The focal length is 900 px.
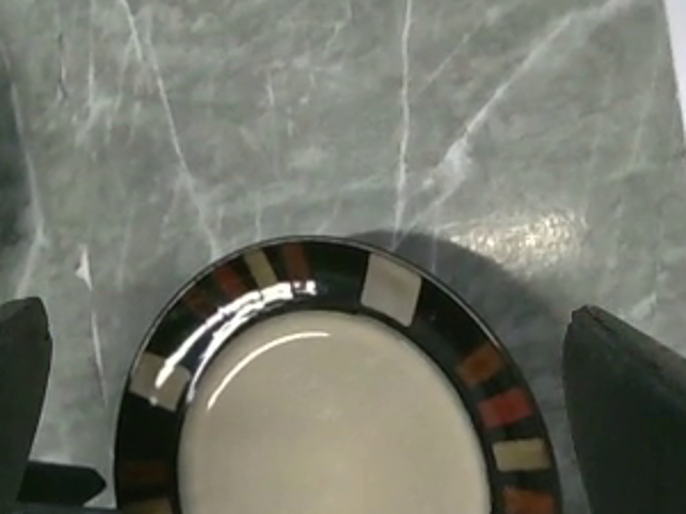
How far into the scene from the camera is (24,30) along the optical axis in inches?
21.07

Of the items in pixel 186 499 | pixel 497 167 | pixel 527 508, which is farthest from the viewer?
pixel 186 499

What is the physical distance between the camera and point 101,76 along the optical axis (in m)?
0.508

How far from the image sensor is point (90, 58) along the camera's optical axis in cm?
51.1

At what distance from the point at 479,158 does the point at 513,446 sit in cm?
12.9

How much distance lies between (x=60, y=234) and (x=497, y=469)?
296 millimetres

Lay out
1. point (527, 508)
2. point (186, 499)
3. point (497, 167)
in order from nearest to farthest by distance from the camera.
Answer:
point (527, 508) < point (497, 167) < point (186, 499)

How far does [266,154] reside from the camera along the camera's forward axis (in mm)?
458

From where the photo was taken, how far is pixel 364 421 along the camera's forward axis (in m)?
0.401

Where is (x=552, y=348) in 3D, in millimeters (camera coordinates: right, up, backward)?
(91, -39, -393)

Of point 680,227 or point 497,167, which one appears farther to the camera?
point 497,167

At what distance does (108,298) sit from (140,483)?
113mm

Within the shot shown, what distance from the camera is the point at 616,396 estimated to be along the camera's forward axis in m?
0.123

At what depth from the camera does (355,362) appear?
1.317ft

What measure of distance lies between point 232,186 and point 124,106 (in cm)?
8.6

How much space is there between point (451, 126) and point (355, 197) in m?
0.059

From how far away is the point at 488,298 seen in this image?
406mm

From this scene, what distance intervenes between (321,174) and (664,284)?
0.168m

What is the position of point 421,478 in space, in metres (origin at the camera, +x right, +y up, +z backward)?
(0.033, -0.094, -0.388)

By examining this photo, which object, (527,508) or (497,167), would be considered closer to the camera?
(527,508)

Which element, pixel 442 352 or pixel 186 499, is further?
pixel 186 499

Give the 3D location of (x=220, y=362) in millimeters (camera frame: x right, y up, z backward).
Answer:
(-59, -50, -433)

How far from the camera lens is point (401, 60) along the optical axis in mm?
422
